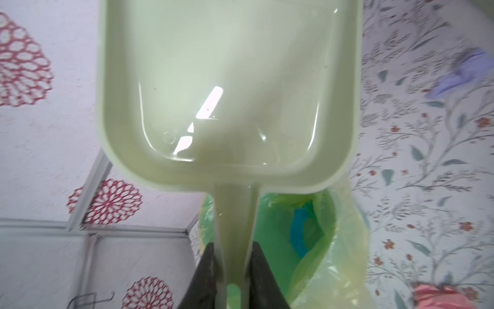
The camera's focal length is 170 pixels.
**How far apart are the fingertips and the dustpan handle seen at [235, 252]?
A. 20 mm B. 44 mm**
A. 20 mm

